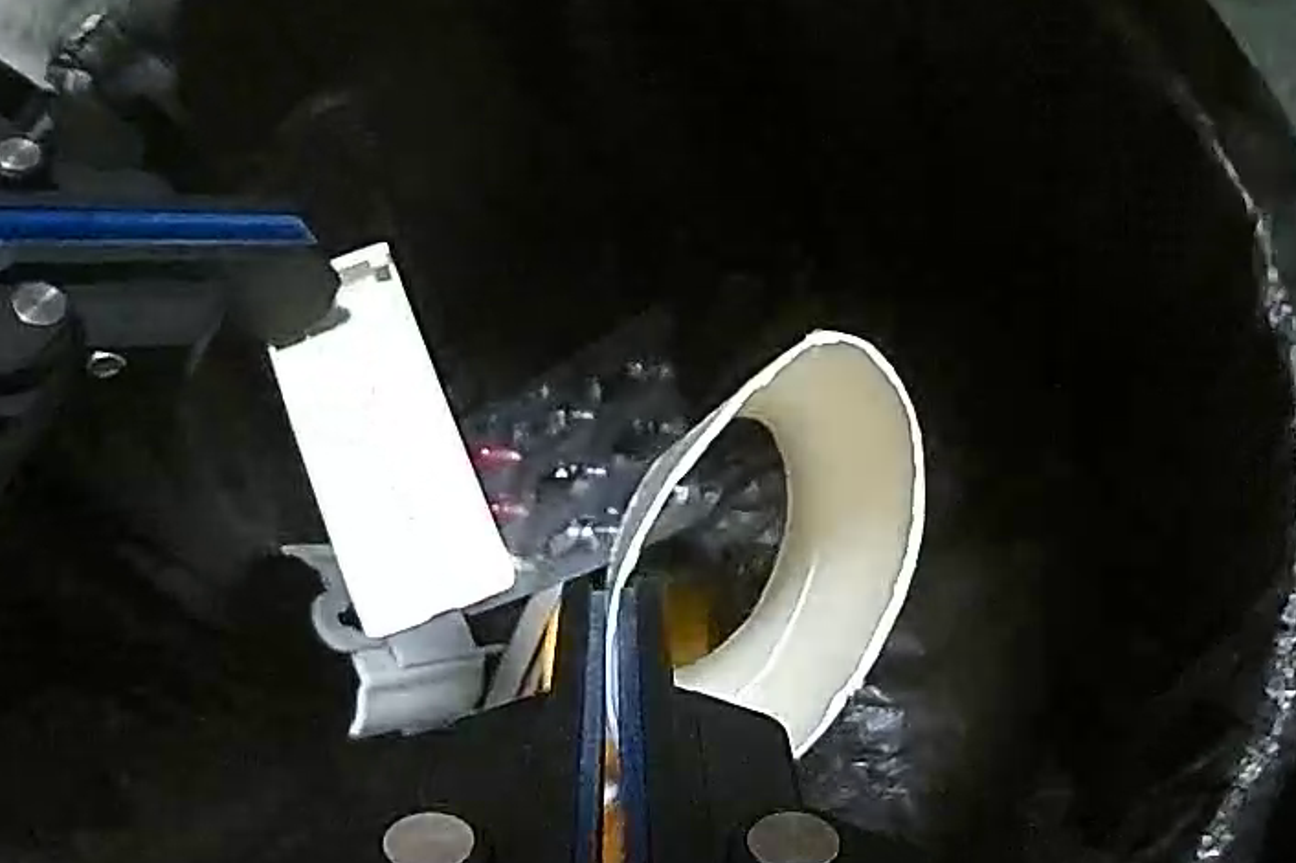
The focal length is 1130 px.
What's the biggest dimension of the tag at pixel (382, 470)?
(a) 2.0 inches
(b) 2.9 inches
(a) 2.0 inches
What's the minimum gripper opening that fits around the tag at pixel (382, 470)?
(a) 1.0 inches
(b) 0.5 inches
(a) 1.0 inches
